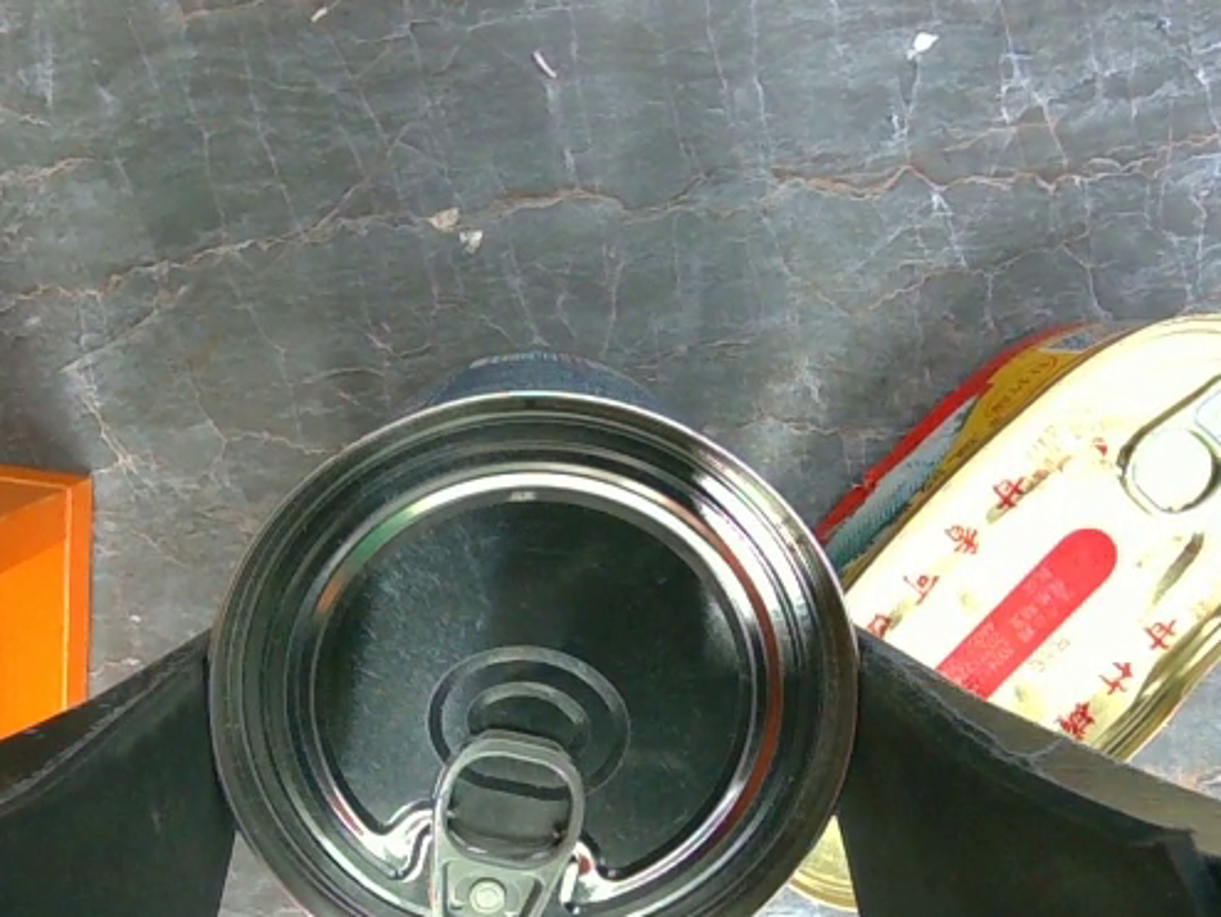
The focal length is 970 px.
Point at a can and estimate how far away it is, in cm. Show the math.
Location: (535, 656)
Edges: (313, 914), (752, 475)
Apparent size = √((752 - 313)² + (914 - 475)²) = 621 px
Actual size ≈ 8.2 cm
Depth = focal length · actual size / apparent size = 970 · 8.2 / 621 = 12.8 cm
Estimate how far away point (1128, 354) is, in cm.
18.3
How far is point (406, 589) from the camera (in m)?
0.12
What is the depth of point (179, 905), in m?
0.11
